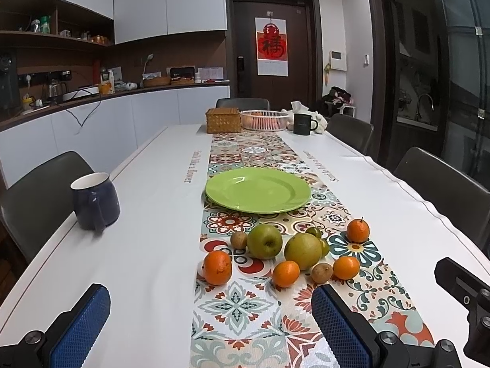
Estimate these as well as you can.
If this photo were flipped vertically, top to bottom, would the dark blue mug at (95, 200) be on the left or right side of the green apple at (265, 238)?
Left.
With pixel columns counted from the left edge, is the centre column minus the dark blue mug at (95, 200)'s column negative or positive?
Positive.
